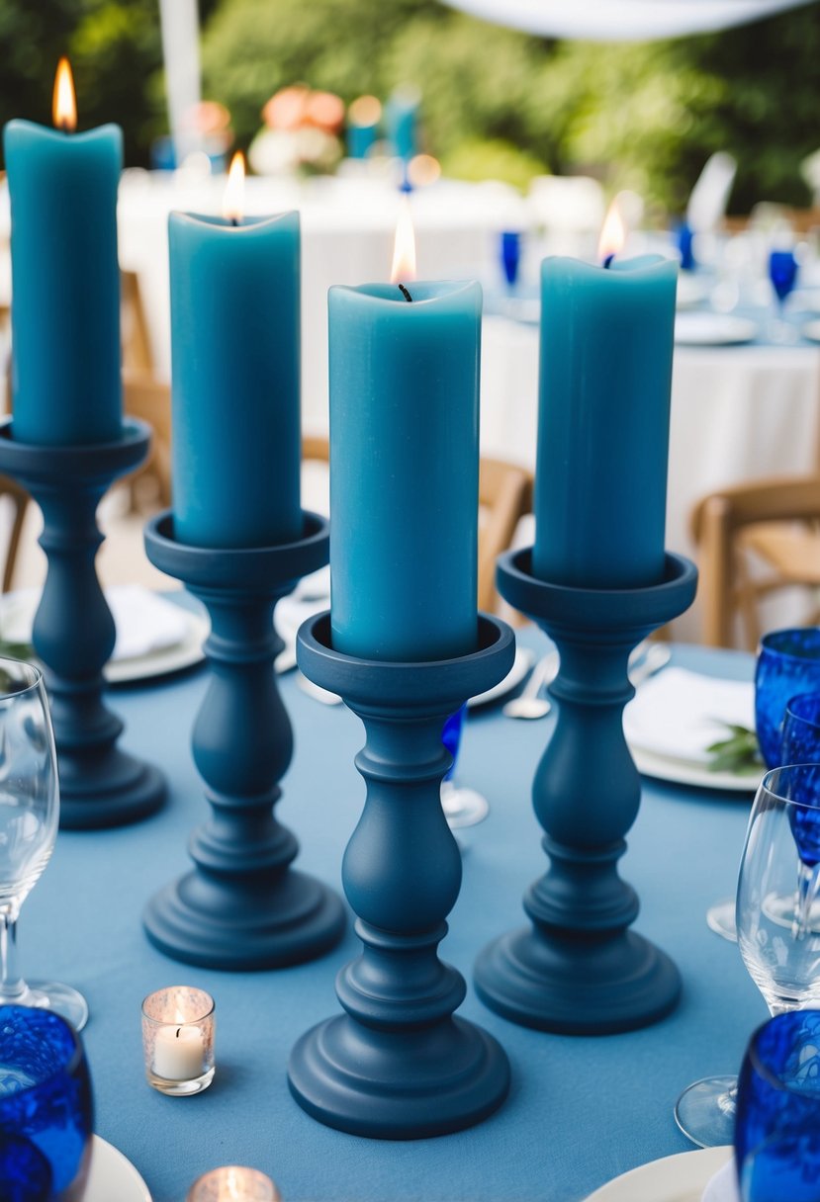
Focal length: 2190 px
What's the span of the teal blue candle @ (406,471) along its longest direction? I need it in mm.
153
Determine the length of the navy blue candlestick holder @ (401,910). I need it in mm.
201
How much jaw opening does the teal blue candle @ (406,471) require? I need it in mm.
59
